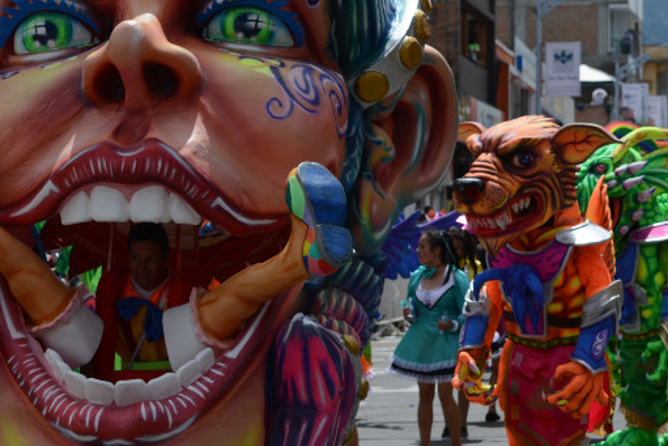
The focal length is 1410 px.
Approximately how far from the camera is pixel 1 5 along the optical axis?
3.45 metres

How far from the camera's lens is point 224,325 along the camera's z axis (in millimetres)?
3292

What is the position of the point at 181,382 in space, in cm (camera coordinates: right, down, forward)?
(-35, 37, 326)

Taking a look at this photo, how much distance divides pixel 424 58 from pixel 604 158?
5.03 meters

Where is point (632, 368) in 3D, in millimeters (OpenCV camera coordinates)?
(1845, 898, 8746)

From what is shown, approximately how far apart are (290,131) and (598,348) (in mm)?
3874

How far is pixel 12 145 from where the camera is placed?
3277 mm

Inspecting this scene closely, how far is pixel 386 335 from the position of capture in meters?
20.0

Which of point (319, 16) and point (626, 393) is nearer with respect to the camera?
point (319, 16)

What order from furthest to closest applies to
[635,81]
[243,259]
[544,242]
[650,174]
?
[635,81] > [650,174] > [544,242] > [243,259]

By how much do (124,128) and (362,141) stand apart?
74 cm

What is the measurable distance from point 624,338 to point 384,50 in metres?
5.54

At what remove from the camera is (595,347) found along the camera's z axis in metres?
6.81

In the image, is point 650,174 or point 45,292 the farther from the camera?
point 650,174

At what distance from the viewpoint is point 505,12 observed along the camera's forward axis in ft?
188

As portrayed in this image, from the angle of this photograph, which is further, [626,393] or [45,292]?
[626,393]

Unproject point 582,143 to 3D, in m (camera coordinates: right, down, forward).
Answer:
(1.25, -0.40, 7.13)

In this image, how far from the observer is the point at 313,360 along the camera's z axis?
3328mm

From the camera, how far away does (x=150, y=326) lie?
149 inches

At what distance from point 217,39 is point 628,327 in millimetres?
5742

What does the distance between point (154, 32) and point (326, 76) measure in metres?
0.49

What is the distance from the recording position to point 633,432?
29.2 feet

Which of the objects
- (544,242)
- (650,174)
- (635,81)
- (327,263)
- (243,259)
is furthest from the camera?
(635,81)
